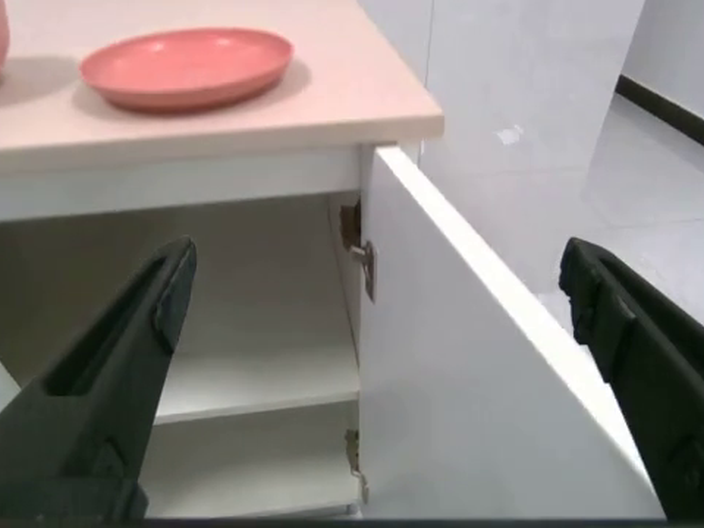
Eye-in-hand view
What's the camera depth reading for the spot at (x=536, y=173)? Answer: 44.0 inches
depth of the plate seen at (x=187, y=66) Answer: 16.7 inches
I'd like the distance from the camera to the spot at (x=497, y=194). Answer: 44.8 inches
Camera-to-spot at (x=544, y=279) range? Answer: 53.1 inches
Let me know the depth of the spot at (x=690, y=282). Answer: 48.3 inches
